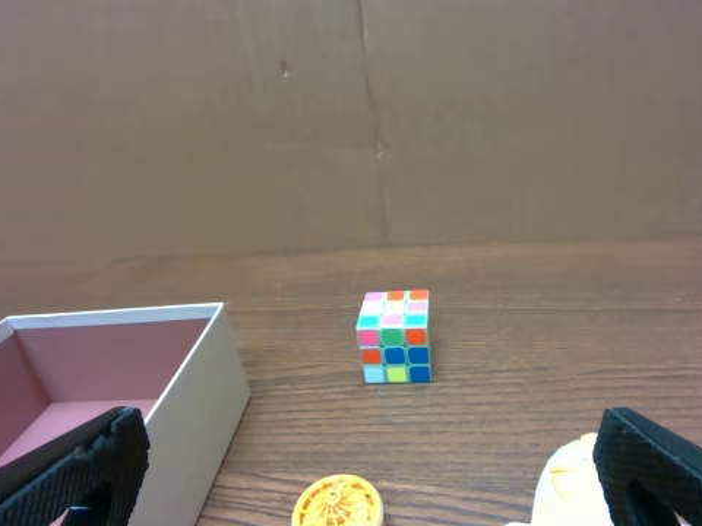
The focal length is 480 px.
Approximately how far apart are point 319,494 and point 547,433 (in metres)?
0.16

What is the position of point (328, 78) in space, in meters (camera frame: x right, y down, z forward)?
(-0.026, -0.215, 0.550)

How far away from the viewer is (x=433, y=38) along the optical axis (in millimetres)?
509

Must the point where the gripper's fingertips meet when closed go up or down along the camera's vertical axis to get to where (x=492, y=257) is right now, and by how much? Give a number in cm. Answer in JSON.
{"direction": "up", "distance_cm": 4.1}

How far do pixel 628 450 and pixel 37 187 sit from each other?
814mm

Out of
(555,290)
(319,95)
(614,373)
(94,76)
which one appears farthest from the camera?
(94,76)

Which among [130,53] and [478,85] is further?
[130,53]

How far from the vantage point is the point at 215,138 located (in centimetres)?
61.2

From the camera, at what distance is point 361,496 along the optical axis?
0.881 ft

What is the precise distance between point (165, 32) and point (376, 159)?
0.29 meters

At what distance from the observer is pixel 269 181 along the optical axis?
2.050 ft

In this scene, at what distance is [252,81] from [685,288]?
0.52 meters

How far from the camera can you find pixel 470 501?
0.28m

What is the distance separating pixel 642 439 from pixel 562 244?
54.4cm

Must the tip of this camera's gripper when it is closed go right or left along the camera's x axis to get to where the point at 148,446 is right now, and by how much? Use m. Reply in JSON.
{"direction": "left", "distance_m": 0.045}

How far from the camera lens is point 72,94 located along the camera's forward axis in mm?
623

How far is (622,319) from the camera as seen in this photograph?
1.388 feet

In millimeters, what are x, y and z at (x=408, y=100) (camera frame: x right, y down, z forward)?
(67, -188, 543)

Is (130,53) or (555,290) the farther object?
(130,53)

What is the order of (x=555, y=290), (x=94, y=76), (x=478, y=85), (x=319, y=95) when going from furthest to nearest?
(x=94, y=76), (x=319, y=95), (x=478, y=85), (x=555, y=290)

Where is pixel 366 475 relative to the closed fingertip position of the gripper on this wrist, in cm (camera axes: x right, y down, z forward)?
(0.8, 10.5, 21.6)

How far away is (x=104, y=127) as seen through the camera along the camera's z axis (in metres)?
0.64

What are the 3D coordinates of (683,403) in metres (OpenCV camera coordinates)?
(0.233, 0.099, 0.323)

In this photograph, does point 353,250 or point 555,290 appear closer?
point 555,290

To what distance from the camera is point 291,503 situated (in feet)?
0.98

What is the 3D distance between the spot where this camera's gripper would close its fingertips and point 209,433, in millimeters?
258

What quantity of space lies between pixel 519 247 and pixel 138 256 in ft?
1.80
